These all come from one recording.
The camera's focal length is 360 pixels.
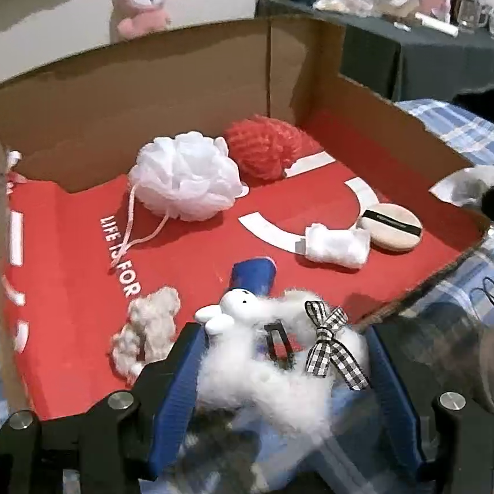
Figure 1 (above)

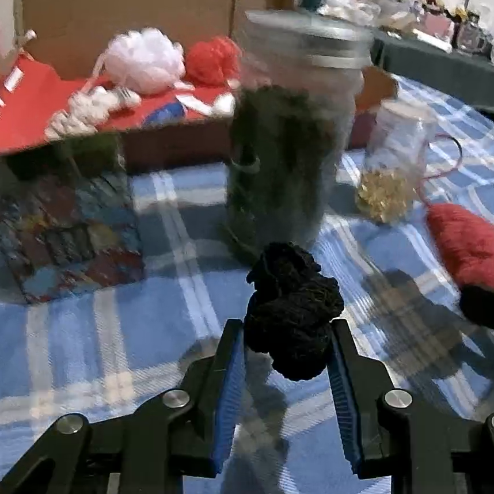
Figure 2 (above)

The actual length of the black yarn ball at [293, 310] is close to 4.3 cm.
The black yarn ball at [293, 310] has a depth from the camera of 11.0 cm.
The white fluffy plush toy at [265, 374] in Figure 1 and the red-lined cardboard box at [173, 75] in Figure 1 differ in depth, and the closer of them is the white fluffy plush toy.
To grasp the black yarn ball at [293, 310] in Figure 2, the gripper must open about 2.8 cm.
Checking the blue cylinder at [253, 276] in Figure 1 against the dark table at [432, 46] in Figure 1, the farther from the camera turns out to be the dark table.
